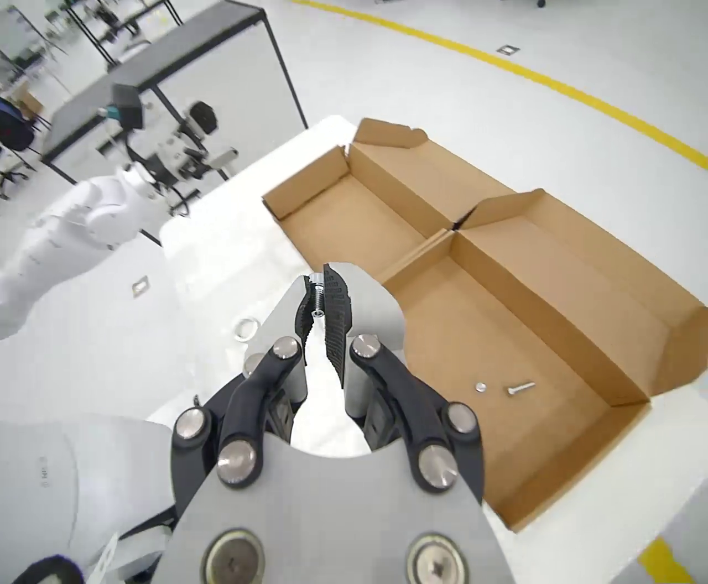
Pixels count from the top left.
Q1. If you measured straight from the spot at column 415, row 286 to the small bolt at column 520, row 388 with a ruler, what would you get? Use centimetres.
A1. approx. 21.3 cm

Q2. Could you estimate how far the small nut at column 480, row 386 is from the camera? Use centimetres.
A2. approx. 36.3 cm

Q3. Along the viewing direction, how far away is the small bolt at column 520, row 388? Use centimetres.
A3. approx. 34.6 cm

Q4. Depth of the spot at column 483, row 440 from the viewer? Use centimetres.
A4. approx. 33.9 cm

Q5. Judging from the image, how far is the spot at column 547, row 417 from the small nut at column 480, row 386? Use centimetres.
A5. approx. 9.0 cm

